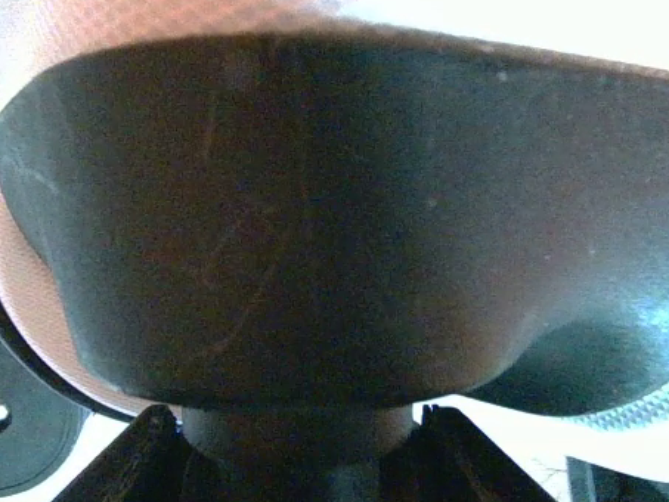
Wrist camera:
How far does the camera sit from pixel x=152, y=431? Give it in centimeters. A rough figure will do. Looks like 7 centimeters.
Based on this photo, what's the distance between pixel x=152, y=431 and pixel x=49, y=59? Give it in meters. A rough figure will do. Roughly 0.05 meters.
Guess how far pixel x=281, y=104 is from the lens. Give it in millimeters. 50 millimeters from the camera.
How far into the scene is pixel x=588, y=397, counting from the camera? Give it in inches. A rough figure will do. That's 3 inches.
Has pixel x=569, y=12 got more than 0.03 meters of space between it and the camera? yes
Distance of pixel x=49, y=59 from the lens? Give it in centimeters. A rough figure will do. Somewhere near 6 centimeters.
